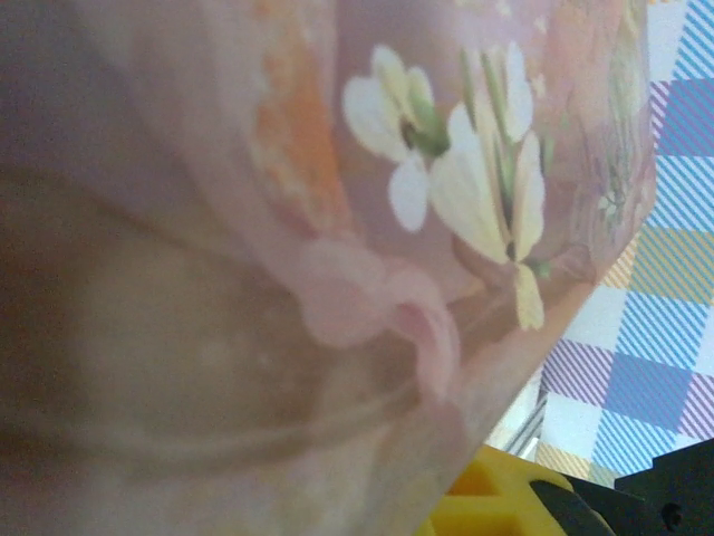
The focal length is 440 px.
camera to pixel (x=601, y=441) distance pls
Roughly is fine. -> It's 0.63 meters away.
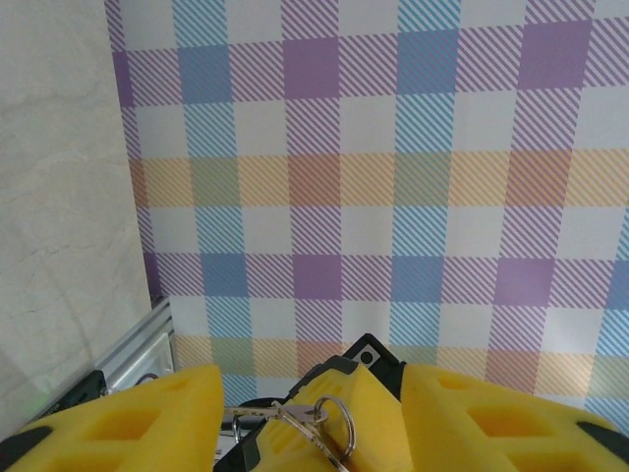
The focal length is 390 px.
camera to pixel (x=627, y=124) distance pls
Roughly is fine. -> It's 0.57 meters away.
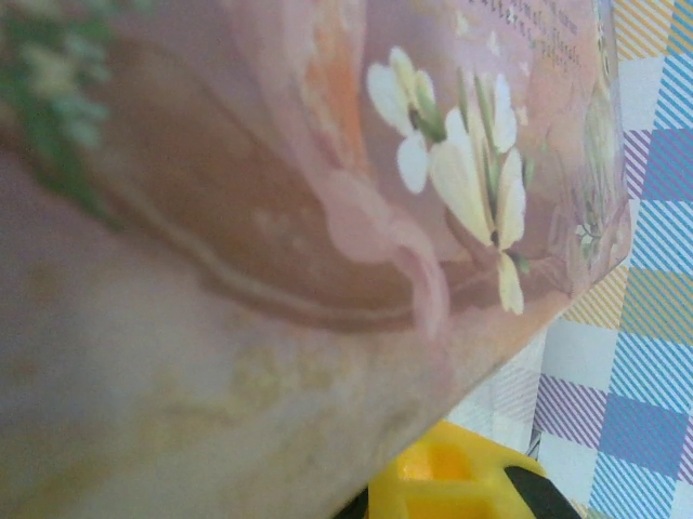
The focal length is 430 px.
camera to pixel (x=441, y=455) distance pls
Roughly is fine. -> It's 0.07 meters away.
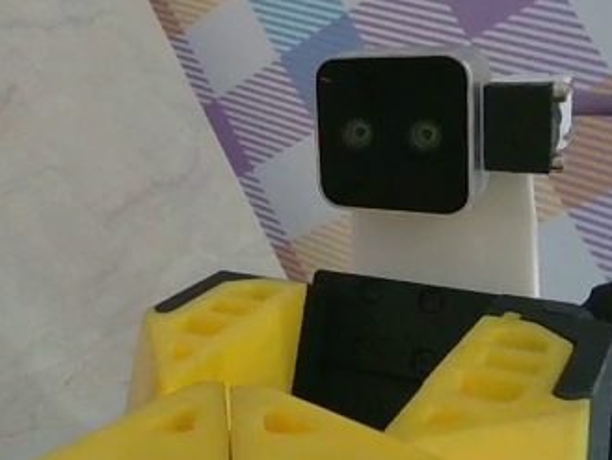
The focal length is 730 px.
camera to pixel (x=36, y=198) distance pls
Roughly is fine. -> It's 0.50 meters away.
